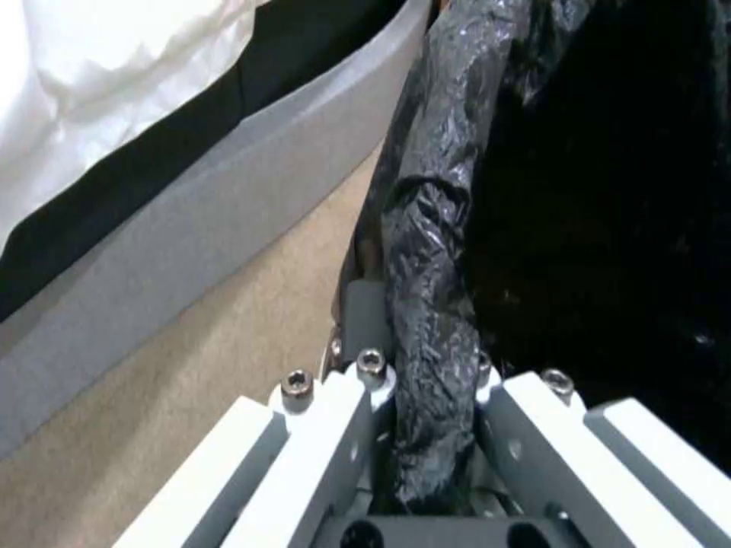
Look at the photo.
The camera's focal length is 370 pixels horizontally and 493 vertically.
**What's the depth of pixel x=49, y=115 in this frame?
1) 0.399 metres
2) 0.169 metres
3) 0.110 metres
4) 0.260 metres**
4)

**What's the depth of pixel x=129, y=282 in this frame?
1) 0.993 metres
2) 0.689 metres
3) 0.332 metres
4) 0.478 metres**
4)

**What's the depth of pixel x=236, y=86 in this frame?
1) 0.501 metres
2) 0.273 metres**
1)

**What's the depth of pixel x=297, y=393 in this frame?
1) 0.010 metres
2) 0.044 metres
3) 0.021 metres
4) 0.090 metres**
4)

**What's the depth of pixel x=49, y=299 in this frame?
1) 0.400 metres
2) 0.205 metres**
1)

**What's the depth of pixel x=464, y=179 in this frame?
1) 0.439 metres
2) 0.217 metres
3) 0.108 metres
4) 0.886 metres**
3)

**How far do you reckon pixel x=464, y=179 is from pixel x=236, y=86?
1) 0.474 metres
2) 0.804 metres**
1)

